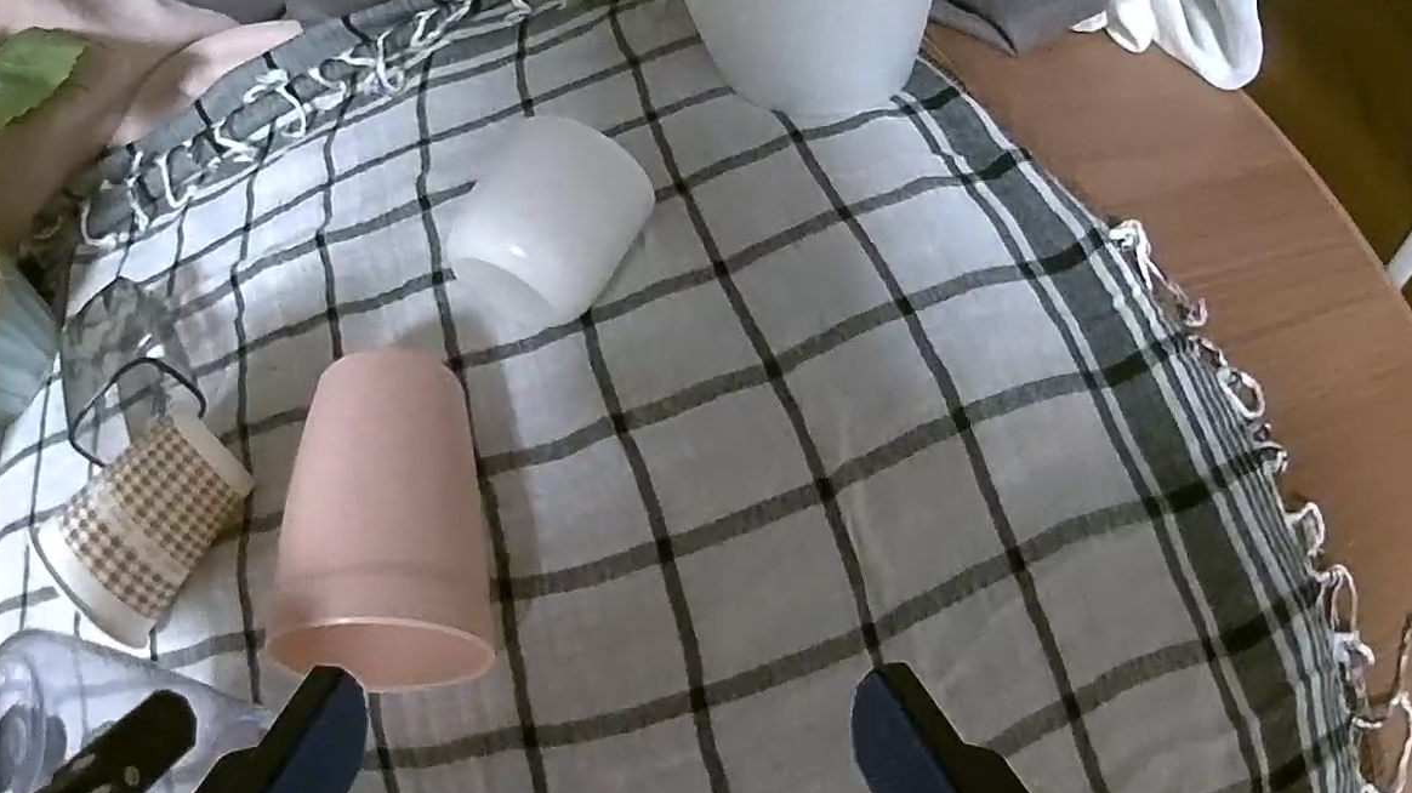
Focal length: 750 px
[request] Is it the white cup at (559,201) or the pink cup at (385,547) that's farther from the camera?
[reply] The white cup
[request] Work out how long the pink cup at (385,547) is. No need to be exact. Spell it out.
[reply] One hundred nineteen millimetres
